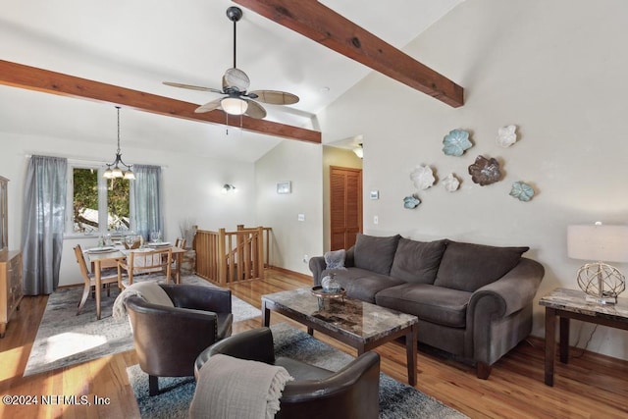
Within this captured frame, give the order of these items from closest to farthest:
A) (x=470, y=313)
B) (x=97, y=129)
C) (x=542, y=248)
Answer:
(x=470, y=313), (x=542, y=248), (x=97, y=129)

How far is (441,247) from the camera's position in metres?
3.47

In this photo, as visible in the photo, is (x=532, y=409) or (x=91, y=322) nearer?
(x=532, y=409)

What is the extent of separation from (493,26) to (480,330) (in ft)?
10.4

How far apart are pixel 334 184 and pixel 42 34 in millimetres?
4285

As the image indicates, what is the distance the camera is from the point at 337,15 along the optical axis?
2285 millimetres

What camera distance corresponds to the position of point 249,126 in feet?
15.2

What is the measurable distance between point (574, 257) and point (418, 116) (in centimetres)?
241

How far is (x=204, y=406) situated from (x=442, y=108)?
393cm

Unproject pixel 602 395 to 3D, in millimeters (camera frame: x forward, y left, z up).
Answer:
(2189, -2071, -1336)

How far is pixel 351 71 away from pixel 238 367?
4.37 meters

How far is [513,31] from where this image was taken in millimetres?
3199

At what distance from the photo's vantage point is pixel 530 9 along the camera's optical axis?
10.1 feet

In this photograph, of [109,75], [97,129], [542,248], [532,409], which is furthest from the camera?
[97,129]

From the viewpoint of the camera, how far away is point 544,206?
3039mm

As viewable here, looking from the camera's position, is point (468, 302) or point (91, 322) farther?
point (91, 322)

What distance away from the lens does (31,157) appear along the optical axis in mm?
4801

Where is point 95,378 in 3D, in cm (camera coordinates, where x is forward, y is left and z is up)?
(241, 172, -133)

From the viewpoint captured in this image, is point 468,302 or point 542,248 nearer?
point 468,302

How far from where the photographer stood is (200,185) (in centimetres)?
663

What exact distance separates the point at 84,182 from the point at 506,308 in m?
6.46

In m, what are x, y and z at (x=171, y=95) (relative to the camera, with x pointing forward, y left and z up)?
(4.38, 2.05, 1.63)

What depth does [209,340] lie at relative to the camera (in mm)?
2039
